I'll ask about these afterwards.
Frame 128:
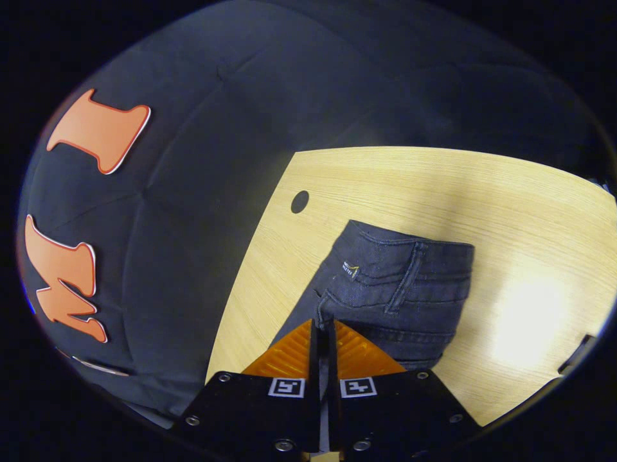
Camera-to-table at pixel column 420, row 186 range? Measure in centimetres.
24.1 cm

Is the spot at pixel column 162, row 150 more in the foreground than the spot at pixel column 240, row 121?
Yep

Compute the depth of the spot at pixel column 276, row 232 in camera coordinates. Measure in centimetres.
46.6 cm

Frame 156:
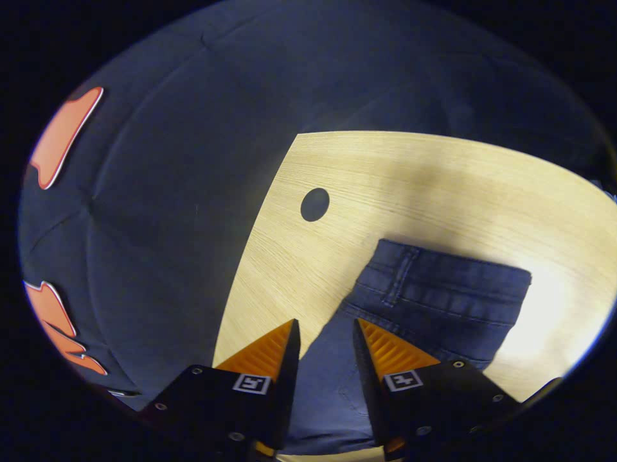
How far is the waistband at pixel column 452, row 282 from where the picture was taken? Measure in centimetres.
13.7 cm

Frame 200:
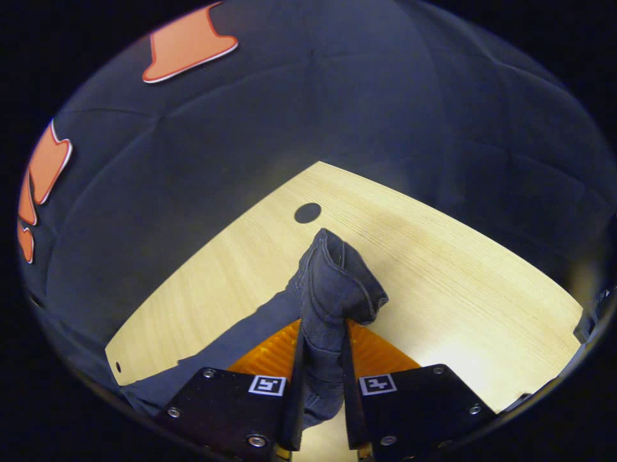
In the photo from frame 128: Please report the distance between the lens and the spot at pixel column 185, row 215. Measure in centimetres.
41.2 cm

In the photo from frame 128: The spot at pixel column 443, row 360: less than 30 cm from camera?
Yep

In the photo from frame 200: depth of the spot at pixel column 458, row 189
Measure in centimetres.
51.8 cm

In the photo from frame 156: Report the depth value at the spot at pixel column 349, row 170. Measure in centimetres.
28.3 cm

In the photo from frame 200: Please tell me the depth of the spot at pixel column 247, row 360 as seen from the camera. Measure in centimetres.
8.1 cm

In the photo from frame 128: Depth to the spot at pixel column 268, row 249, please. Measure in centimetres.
46.4 cm

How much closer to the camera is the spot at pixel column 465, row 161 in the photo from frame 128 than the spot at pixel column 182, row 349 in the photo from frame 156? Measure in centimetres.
16.9 cm

